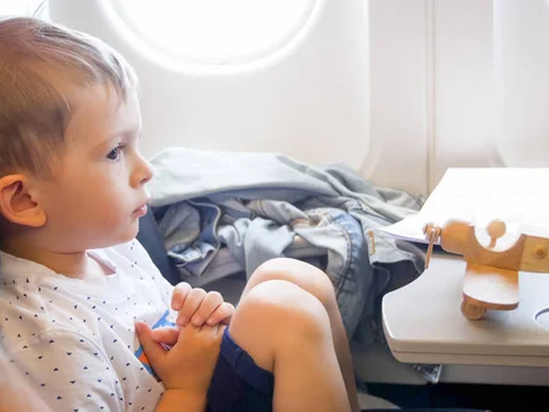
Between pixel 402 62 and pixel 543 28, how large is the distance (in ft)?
0.85

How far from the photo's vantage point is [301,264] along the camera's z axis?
98cm

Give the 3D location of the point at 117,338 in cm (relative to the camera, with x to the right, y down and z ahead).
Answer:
(-18, 15, 79)

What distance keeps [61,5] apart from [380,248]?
82 centimetres

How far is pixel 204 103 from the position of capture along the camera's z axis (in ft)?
4.76

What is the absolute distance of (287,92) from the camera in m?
1.42

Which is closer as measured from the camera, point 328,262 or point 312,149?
point 328,262

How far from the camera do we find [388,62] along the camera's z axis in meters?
1.31

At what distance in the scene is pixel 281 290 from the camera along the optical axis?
33.2 inches

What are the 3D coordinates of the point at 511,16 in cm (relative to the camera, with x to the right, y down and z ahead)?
(43, -34, 129)

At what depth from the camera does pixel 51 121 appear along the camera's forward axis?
750mm

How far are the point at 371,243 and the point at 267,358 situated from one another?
0.96ft

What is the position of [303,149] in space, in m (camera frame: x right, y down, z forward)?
(0.06, -0.12, 1.47)

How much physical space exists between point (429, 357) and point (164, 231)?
0.68 metres

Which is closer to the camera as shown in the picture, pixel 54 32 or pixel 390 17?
pixel 54 32

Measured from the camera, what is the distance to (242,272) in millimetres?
1234

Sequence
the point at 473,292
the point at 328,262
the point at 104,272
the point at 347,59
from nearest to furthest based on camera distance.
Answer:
the point at 473,292, the point at 104,272, the point at 328,262, the point at 347,59

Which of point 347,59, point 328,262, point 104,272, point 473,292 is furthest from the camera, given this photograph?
point 347,59

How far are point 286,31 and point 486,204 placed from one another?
64cm

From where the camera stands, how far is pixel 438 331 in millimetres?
675

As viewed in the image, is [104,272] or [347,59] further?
[347,59]

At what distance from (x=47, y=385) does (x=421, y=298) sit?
1.28ft

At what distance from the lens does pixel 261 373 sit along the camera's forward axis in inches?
30.9
